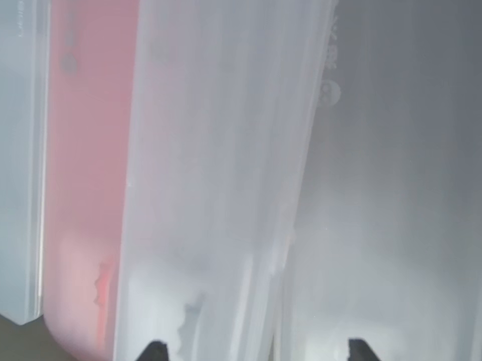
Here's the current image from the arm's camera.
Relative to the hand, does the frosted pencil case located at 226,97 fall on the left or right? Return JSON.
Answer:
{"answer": "left"}
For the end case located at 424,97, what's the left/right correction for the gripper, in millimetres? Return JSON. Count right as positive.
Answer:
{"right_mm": 56}
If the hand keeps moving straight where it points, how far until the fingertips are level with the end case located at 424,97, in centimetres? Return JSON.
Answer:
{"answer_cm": 5.0}
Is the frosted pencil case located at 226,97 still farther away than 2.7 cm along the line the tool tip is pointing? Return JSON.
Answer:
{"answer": true}
